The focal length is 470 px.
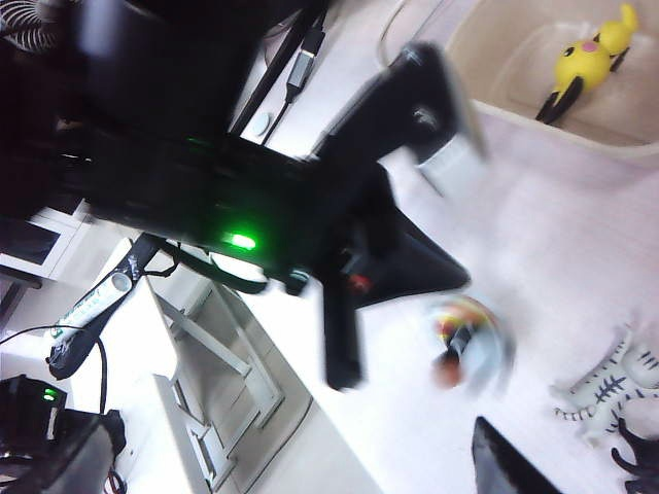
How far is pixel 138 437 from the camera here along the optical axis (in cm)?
52.2

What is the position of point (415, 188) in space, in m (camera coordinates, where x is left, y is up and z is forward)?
(-0.065, 0.046, 0.378)

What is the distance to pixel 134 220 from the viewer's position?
0.18 metres

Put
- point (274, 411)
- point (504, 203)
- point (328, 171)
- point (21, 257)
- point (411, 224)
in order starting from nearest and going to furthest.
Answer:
1. point (328, 171)
2. point (411, 224)
3. point (504, 203)
4. point (274, 411)
5. point (21, 257)

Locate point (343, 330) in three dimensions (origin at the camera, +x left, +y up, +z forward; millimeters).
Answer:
(-3, -36, 200)

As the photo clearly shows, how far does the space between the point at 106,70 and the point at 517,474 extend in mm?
151

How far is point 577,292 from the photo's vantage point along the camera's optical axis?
0.27m

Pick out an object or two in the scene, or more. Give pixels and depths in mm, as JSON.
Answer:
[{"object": "whitish striped animal", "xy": [610, 386], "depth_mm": 241}, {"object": "light-blue-headed doll", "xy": [469, 345], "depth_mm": 295}, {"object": "black animal", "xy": [640, 460], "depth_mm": 219}, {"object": "yellow doll", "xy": [585, 64], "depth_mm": 283}, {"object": "paper box", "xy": [494, 46], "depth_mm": 350}]

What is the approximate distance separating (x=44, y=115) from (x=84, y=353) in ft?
5.42

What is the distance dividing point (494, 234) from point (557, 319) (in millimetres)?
71

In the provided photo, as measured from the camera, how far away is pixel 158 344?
1276mm

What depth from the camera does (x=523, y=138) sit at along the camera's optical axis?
329 millimetres

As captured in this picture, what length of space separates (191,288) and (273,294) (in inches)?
69.45

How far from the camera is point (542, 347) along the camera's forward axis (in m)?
0.27

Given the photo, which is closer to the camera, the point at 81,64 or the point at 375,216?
the point at 81,64

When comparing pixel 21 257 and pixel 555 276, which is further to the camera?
pixel 21 257

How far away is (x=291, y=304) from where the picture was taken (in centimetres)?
42.4

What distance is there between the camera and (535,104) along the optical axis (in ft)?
1.08
